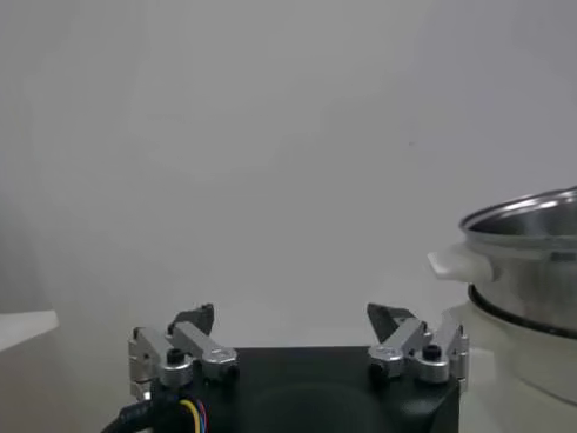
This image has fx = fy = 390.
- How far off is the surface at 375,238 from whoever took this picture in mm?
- ~653 mm
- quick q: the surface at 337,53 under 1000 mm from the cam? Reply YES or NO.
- YES
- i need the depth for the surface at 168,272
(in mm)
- ~683 mm
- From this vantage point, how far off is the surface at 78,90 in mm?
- ~664 mm
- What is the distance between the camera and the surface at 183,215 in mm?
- ~671 mm
